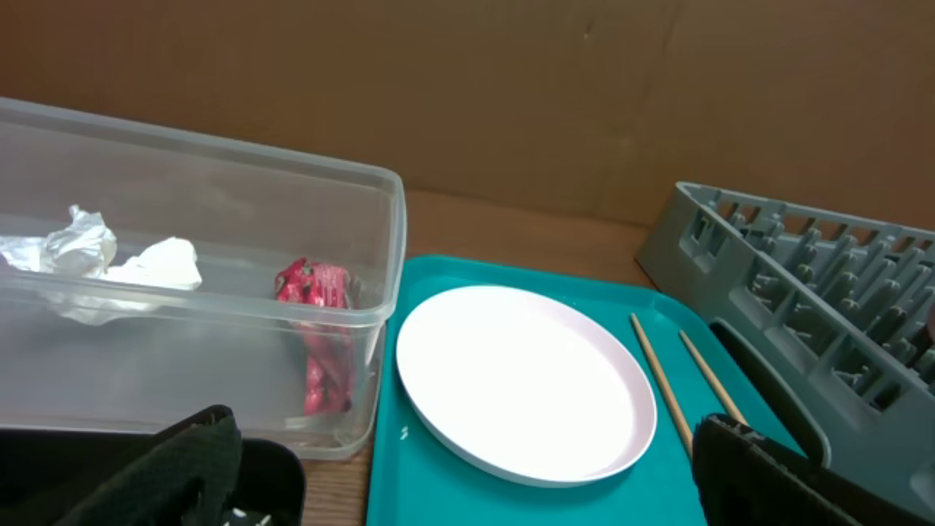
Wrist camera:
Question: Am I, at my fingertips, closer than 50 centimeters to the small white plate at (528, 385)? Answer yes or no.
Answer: Yes

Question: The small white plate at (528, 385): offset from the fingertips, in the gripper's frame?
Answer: 4.3 centimeters right; 15.7 centimeters down; 19.9 centimeters forward

